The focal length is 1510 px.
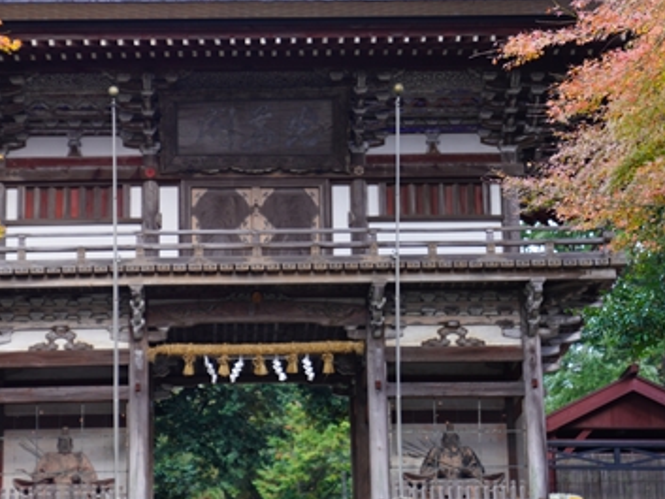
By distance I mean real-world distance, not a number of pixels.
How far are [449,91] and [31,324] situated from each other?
6.04m

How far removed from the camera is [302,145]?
63.3 ft

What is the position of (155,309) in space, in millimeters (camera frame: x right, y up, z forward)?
(-2216, -754, 18858)

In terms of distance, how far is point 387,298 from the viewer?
1877 centimetres

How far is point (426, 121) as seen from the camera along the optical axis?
19.4 meters

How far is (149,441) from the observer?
19356 millimetres

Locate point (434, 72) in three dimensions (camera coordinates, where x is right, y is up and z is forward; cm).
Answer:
(130, 225, 1918)

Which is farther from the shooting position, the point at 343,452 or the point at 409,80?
the point at 343,452

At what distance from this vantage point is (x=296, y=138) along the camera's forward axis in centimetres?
1931

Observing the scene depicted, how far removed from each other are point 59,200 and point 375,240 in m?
4.09

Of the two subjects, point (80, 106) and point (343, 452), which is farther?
point (343, 452)

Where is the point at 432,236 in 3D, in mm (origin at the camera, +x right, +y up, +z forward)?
(1264, 169, 19164)

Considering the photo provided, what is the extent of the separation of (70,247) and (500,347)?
5446 mm

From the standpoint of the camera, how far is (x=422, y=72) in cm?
1916

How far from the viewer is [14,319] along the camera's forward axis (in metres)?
18.7

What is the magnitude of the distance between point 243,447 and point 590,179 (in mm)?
16196

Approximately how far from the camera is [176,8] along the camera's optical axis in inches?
699

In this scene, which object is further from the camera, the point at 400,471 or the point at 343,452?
the point at 343,452

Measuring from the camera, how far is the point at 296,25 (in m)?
18.1

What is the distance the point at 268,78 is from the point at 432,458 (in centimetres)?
542

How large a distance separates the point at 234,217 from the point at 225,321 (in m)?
1.34
